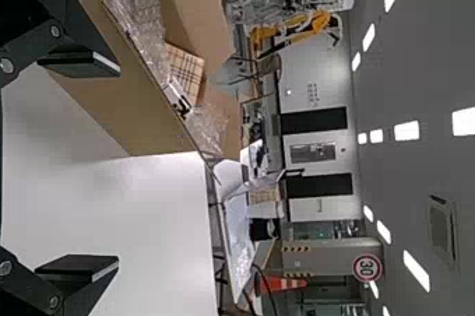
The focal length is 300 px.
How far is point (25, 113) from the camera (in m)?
0.339
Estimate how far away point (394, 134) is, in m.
6.028
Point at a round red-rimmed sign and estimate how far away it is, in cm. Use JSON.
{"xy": [368, 266], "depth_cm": 480.9}
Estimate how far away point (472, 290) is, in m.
3.341
